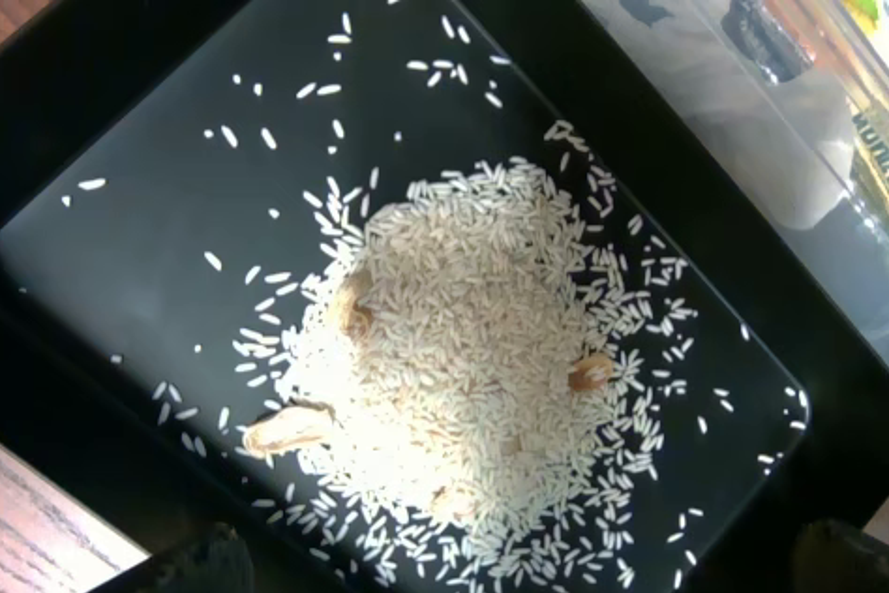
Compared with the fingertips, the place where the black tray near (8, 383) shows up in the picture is higher.
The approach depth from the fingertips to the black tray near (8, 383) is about 6.9 centimetres.
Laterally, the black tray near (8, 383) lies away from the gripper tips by 13.6 centimetres left.
